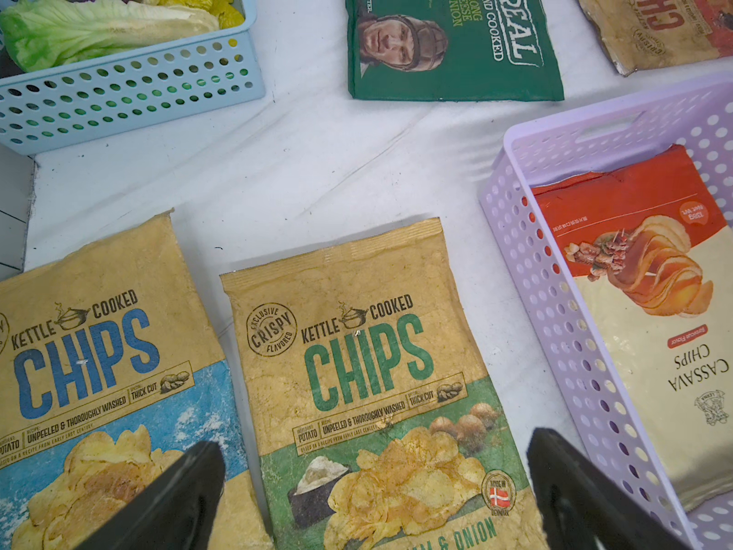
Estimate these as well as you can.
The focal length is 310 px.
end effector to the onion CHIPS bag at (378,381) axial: 13.7 centimeters.
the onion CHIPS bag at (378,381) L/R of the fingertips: Right.
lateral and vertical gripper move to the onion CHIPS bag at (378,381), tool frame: Right by 2.2 centimeters, down by 10.9 centimeters.
